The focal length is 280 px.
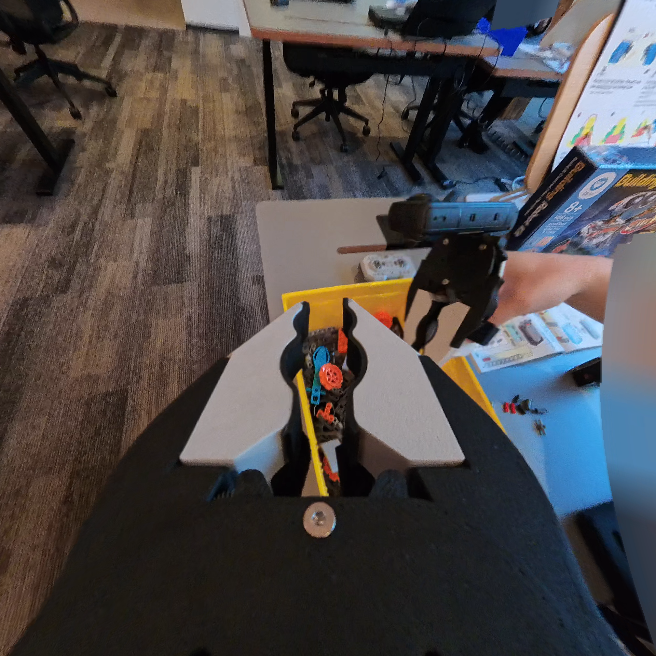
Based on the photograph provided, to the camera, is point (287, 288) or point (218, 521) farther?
point (287, 288)

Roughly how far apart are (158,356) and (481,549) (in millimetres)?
1314

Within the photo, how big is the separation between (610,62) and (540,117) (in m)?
3.492

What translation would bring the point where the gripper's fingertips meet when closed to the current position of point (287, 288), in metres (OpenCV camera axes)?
(-0.073, -0.057, 0.350)

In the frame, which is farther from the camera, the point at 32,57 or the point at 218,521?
the point at 32,57

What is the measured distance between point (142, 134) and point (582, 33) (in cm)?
275.1

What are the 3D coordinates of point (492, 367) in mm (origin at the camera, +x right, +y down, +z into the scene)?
(278, 67, 465)

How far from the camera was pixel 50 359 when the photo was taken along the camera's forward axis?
1.084 m

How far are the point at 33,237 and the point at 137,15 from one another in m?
3.646

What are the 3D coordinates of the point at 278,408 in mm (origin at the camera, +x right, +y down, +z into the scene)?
(-14, 22, 76)

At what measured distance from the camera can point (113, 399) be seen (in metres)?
1.031

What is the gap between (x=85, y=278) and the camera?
129.3cm

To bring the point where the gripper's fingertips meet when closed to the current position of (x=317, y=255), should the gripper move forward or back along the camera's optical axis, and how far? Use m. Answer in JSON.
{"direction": "forward", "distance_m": 0.403}

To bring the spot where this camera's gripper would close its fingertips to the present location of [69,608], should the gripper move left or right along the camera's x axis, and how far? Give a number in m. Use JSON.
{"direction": "left", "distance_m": 0.040}

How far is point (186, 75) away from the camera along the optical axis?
2518 millimetres

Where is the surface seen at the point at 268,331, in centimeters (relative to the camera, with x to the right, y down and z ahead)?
(-2.3, 0.1, 10.8)

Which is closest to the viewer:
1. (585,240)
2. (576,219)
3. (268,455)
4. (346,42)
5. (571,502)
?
(268,455)

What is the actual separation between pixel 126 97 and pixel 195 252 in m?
1.846

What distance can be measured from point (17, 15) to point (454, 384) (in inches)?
116.83

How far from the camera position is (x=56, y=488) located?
2.870ft

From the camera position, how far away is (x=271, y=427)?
0.071 m

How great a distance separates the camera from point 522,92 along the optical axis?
5.202 feet

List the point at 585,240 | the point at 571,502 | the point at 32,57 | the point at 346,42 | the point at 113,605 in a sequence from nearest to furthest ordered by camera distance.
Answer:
the point at 113,605 → the point at 571,502 → the point at 585,240 → the point at 346,42 → the point at 32,57

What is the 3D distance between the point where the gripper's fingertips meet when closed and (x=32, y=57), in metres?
4.027

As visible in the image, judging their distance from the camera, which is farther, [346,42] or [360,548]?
[346,42]

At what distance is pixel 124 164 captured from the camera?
1.760m

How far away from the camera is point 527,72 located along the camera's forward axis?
1.454m
